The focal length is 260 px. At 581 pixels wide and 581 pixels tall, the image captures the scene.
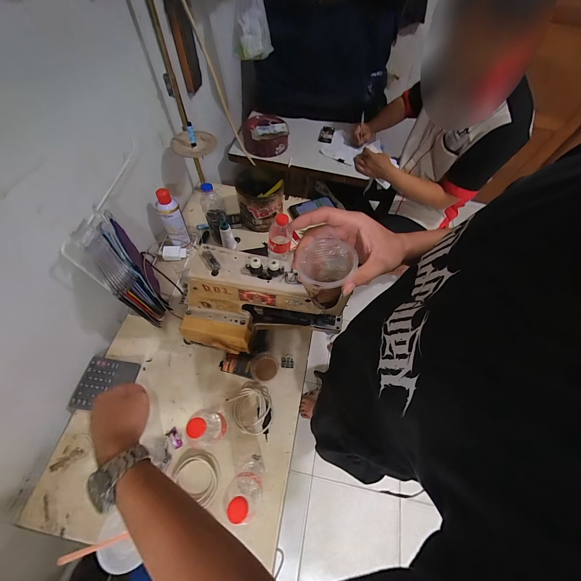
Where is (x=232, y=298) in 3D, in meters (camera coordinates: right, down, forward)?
(-0.124, 0.018, 0.556)

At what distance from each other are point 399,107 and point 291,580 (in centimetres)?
196.3

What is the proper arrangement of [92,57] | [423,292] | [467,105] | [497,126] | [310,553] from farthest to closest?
1. [310,553]
2. [467,105]
3. [497,126]
4. [92,57]
5. [423,292]

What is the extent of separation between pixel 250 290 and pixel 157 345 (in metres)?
0.383

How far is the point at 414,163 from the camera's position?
3.409ft

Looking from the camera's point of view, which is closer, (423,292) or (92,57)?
(423,292)

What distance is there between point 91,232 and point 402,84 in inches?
58.53

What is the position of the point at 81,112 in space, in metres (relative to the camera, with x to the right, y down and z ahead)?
(-0.507, -0.431, 0.631)

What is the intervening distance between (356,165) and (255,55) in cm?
49.4

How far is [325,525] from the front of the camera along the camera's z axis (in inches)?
45.71

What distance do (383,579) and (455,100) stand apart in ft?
4.108

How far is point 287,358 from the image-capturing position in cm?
70.0

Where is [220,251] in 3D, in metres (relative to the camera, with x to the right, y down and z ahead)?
(-0.145, -0.081, 0.537)

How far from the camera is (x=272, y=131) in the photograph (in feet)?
3.425

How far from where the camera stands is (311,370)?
1.409 meters

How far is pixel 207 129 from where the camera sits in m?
1.010

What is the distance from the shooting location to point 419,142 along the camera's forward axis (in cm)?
100.0

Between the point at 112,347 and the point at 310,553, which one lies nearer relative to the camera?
the point at 112,347

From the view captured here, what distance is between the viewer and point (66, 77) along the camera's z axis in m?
0.578

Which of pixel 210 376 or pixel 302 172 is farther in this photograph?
pixel 302 172

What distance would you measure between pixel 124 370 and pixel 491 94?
1507 mm

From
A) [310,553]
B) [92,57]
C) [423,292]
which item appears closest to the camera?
[423,292]

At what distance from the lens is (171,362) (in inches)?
27.34
